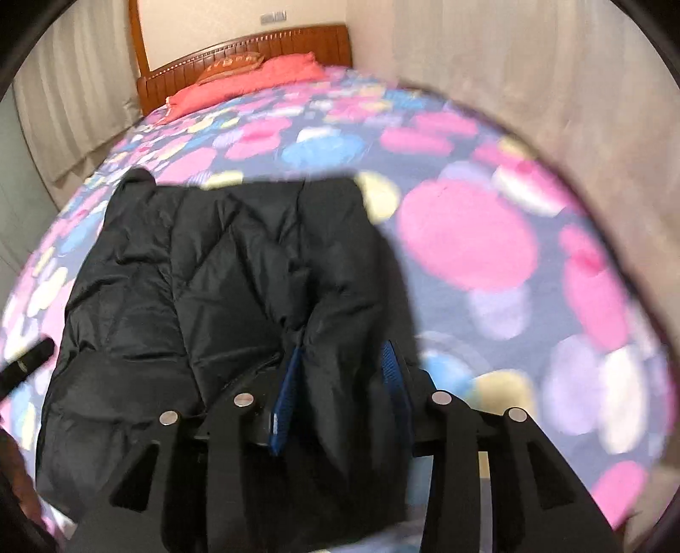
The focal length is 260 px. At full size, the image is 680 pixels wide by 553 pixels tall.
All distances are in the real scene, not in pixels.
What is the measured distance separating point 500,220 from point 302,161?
31.0 cm

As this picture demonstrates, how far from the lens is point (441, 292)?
22.2 centimetres

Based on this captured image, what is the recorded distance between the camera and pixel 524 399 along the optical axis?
0.16 metres

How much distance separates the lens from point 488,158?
0.38 m

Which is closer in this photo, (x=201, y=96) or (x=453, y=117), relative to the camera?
(x=453, y=117)

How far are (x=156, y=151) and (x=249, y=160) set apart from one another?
1.749 ft

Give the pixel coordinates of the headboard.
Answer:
(255, 51)

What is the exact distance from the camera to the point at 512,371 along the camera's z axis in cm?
17.3

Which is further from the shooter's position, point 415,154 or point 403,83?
point 403,83

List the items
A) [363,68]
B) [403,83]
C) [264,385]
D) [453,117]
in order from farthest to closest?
[363,68], [403,83], [453,117], [264,385]

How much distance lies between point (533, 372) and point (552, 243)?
0.580 feet

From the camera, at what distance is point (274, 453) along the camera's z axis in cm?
6.0

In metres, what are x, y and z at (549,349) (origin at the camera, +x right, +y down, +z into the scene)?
(0.189, 0.059, 0.176)

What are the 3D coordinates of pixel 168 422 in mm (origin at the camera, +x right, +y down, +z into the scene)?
(-51, 41, 57)

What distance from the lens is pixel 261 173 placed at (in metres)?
0.38

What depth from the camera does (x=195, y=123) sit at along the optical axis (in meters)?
0.76

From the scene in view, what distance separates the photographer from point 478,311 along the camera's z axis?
0.682 ft

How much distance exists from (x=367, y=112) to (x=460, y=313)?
571 mm
